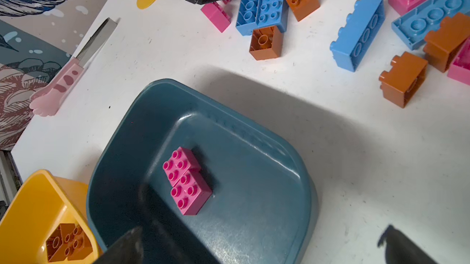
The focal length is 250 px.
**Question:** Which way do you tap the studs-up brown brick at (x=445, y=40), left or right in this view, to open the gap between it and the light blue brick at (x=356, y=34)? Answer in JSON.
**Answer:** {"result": "right"}

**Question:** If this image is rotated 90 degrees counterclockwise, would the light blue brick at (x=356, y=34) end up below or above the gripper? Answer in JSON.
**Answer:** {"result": "above"}

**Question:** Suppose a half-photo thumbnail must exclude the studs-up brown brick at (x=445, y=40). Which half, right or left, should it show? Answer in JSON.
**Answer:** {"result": "left"}

